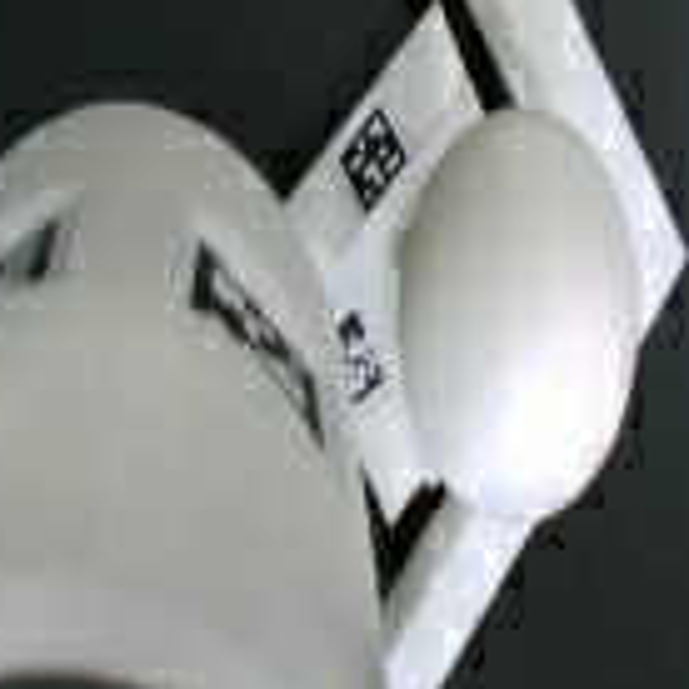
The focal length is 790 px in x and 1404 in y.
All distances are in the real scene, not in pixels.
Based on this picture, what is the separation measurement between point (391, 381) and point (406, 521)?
0.133 ft

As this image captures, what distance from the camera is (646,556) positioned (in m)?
0.35

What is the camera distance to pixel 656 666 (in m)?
0.35

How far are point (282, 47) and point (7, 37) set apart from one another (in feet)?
0.34

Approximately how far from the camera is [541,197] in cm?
19.2

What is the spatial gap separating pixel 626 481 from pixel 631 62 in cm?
10.1

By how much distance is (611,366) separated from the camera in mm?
191

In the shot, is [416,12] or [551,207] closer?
[551,207]

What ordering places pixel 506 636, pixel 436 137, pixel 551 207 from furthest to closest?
pixel 506 636
pixel 436 137
pixel 551 207

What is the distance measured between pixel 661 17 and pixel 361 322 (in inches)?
5.79

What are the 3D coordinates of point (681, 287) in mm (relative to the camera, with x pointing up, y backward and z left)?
(14, -345, -145)

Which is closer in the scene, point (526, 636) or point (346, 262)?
point (346, 262)

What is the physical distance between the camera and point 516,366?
0.19 m

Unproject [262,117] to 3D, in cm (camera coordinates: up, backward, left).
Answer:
(5.0, -31.5, 3.3)

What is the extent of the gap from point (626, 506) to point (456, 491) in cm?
17.3

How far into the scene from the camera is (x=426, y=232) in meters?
0.20

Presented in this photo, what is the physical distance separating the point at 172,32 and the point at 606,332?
18.7cm

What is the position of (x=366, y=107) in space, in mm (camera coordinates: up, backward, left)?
(52, -313, -9)

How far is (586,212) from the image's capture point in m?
0.19

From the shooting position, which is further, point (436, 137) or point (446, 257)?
point (436, 137)

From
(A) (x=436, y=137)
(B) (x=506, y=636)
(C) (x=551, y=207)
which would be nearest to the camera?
(C) (x=551, y=207)

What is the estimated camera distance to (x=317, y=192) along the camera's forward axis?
12.21 inches

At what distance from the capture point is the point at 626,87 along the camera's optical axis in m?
0.34
